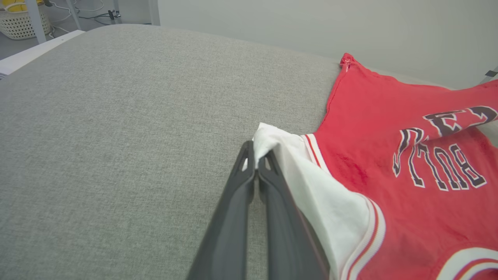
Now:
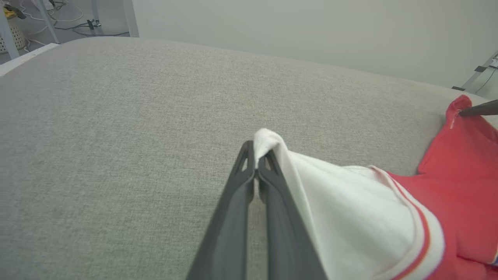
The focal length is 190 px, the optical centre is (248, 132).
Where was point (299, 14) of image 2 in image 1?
[313, 11]
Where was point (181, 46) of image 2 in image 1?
[203, 35]
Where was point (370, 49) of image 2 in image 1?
[381, 49]
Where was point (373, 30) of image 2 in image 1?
[385, 30]
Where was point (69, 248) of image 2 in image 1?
[117, 184]
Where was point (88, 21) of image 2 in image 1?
[109, 11]
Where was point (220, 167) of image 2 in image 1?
[238, 134]
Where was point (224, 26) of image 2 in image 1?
[241, 20]
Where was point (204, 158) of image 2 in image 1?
[225, 126]
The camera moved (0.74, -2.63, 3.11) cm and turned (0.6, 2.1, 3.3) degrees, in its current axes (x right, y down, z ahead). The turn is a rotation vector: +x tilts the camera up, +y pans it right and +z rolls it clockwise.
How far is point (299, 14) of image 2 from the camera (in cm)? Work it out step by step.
In image 1: (313, 11)
Lens distortion: small
Corrected for the turn = (313, 11) rotated by (-0.6, -2.1, -3.3) degrees = (298, 12)
Disparity in y = 12 - 14 = -2 px, too small to triangulate
Depth by eye ≈ 53.0 cm
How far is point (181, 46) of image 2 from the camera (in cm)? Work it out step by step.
In image 1: (203, 35)
Lens distortion: small
Corrected for the turn = (203, 35) rotated by (-0.6, -2.1, -3.3) degrees = (190, 40)
Disparity in x = 190 - 181 = 9 px, too small to triangulate
Depth by eye ≈ 34.6 cm
